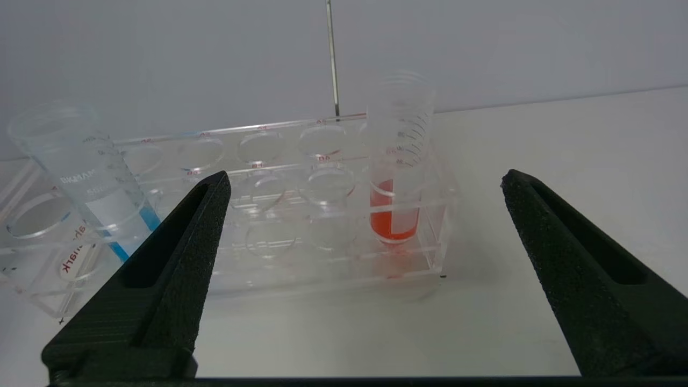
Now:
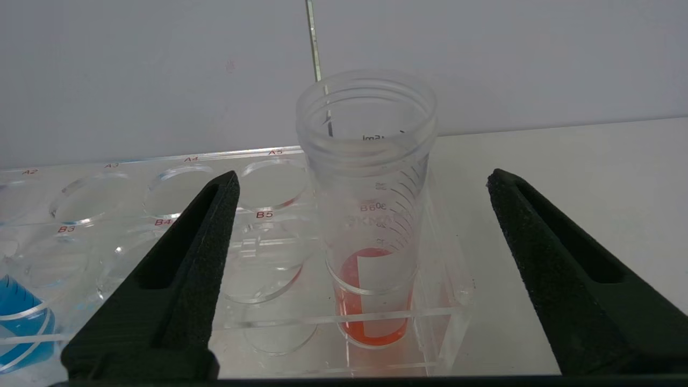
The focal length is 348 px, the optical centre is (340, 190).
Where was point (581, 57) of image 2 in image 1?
[530, 48]
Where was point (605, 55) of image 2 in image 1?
[548, 46]
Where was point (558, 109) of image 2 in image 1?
[516, 89]
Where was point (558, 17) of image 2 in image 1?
[512, 19]
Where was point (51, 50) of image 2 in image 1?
[119, 51]
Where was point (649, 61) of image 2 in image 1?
[580, 51]
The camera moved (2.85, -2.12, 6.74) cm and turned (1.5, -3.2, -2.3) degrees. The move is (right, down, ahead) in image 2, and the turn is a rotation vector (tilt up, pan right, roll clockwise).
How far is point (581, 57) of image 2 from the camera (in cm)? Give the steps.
In image 1: (530, 48)
Lens distortion: small
Without the rotation = (530, 48) rotated by (-1.5, 3.2, 2.3) degrees = (560, 62)
Parallax in x = 560 - 581 = -21 px
Pixels from centre = 560 - 340 = 220 px
Depth = (focal length * move right - pixels from centre * move ahead) / parallax = (348 * 2.85 - 220 * 6.74) / (-21) = (991.8 - 1482.8) / (-21) = -491 / (-21) = 23.4 cm
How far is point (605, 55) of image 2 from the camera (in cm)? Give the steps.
In image 1: (548, 46)
Lens distortion: small
Without the rotation = (548, 46) rotated by (-1.5, 3.2, 2.3) degrees = (579, 61)
Parallax in x = 579 - 605 = -26 px
Pixels from centre = 579 - 340 = 239 px
Depth = (focal length * move right - pixels from centre * move ahead) / parallax = (348 * 2.85 - 239 * 6.74) / (-26) = (991.8 - 1610.86) / (-26) = -619.06 / (-26) = 23.8 cm
